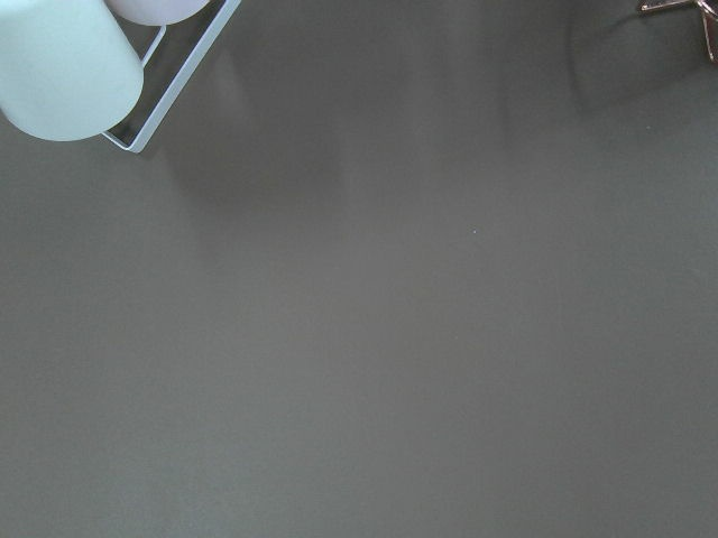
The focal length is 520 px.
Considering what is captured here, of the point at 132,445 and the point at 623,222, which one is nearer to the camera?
the point at 623,222

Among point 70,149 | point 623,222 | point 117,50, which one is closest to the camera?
point 117,50

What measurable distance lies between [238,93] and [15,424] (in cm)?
29.3

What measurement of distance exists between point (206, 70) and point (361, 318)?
0.201m

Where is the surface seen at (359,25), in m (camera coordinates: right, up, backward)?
(0.000, 0.164, -0.347)

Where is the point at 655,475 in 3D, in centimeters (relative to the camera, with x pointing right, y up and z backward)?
(20.2, -13.9, -35.4)

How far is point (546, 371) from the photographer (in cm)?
35.4

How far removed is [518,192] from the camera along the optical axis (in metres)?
0.347

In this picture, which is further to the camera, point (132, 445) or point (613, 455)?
point (132, 445)

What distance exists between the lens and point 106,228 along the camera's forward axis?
369 millimetres

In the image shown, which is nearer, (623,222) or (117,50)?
(117,50)

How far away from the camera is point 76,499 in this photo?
0.386m

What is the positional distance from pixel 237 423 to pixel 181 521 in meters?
0.087

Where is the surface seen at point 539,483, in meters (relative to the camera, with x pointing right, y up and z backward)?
(0.124, -0.146, -0.360)

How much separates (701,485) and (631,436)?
0.059m

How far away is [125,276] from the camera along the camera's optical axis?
0.371 meters

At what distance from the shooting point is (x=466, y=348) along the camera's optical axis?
0.357 meters

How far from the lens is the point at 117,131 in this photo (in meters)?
0.358

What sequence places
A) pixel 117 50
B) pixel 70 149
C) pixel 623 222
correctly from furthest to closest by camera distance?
pixel 70 149, pixel 623 222, pixel 117 50

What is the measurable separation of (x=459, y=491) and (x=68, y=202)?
34.3 cm

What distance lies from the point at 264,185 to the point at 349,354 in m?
0.131

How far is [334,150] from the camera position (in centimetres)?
35.4

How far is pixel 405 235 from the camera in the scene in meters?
0.355
